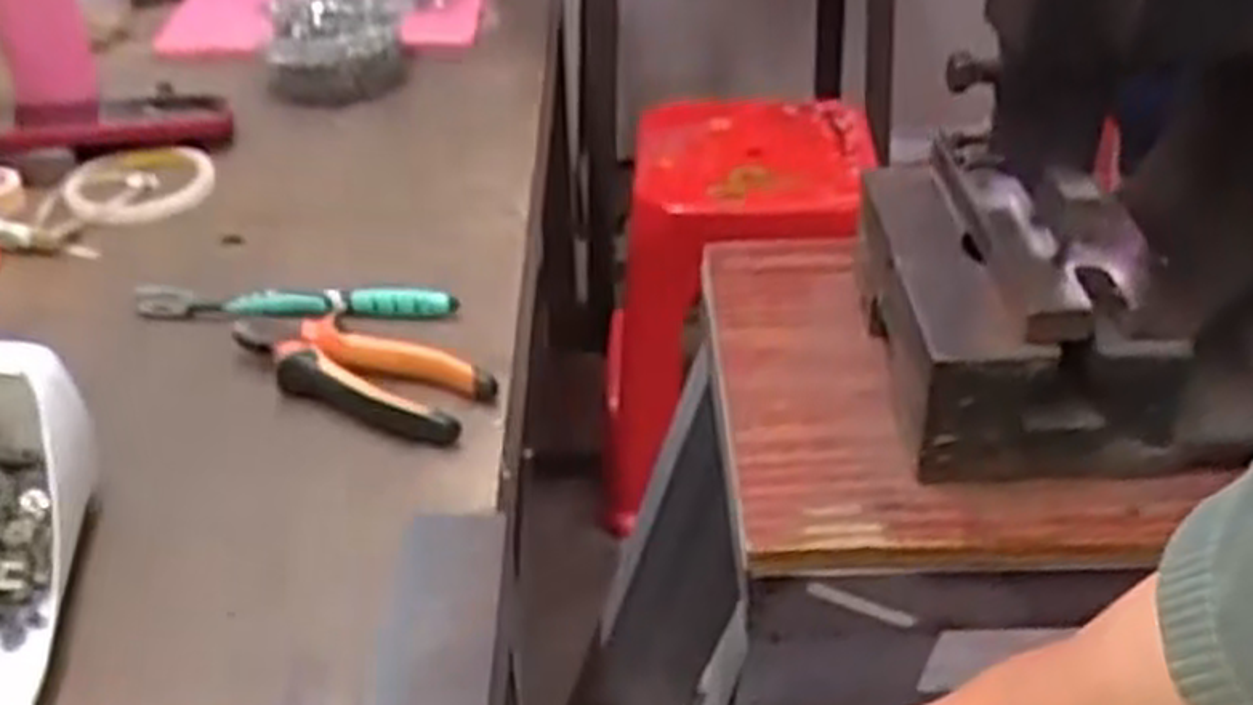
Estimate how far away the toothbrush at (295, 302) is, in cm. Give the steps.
Opposite edges: (134, 302), (460, 302)
True span across the line of sight ~ 19.0 cm
Span in the image = 460 - 134 = 326 px
Focal length ~ 1240 px
Depth = focal length * true span / span in the image = 1240 * 19.0 / 326 = 72.3 cm
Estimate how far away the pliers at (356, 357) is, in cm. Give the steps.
Opposite edges: (241, 321), (490, 403)
True span across the line of sight ~ 14.0 cm
Span in the image = sqrt((490 - 241)**2 + (403 - 321)**2) = 262 px
Depth = focal length * true span / span in the image = 1240 * 14.0 / 262 = 66.3 cm
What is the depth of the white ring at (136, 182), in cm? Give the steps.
Opposite edges: (60, 196), (216, 177)
True span across the line of sight ~ 10.9 cm
Span in the image = sqrt((216 - 60)**2 + (196 - 177)**2) = 157 px
Depth = focal length * true span / span in the image = 1240 * 10.9 / 157 = 86.1 cm
